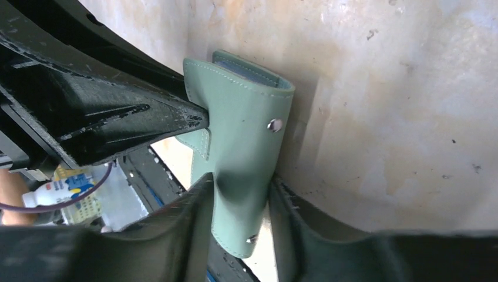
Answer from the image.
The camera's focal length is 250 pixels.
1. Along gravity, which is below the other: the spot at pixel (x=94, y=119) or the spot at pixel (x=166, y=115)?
the spot at pixel (x=166, y=115)
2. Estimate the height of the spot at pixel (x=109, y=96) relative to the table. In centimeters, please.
6.4 centimeters
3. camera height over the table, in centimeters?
9.8 centimeters
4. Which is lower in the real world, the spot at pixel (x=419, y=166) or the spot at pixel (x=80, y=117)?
the spot at pixel (x=419, y=166)
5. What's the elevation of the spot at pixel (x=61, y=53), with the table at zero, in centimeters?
8.0 centimeters
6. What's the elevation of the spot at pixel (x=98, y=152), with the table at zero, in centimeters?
7.3 centimeters
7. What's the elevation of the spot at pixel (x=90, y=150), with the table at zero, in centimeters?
7.6 centimeters
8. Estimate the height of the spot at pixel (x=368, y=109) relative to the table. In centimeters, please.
0.0 centimeters
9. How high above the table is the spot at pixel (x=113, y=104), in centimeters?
6.3 centimeters
